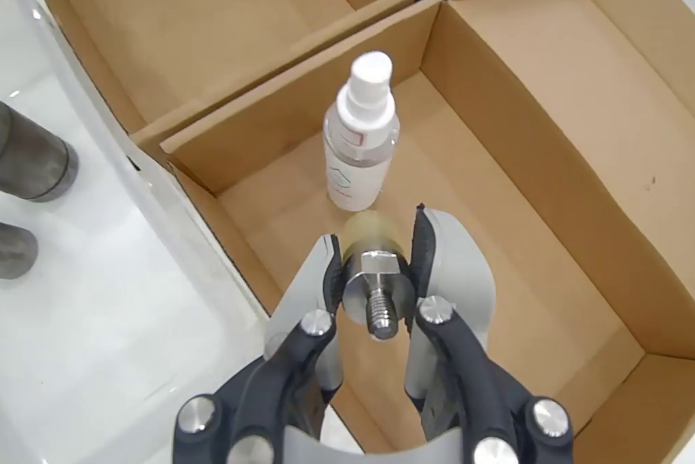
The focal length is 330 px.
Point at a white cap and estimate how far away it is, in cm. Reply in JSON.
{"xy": [367, 105], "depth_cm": 13.5}
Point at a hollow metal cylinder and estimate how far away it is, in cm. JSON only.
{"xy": [35, 163], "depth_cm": 20.1}
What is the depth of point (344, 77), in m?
0.227
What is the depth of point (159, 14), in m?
0.265
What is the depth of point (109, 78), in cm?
22.4
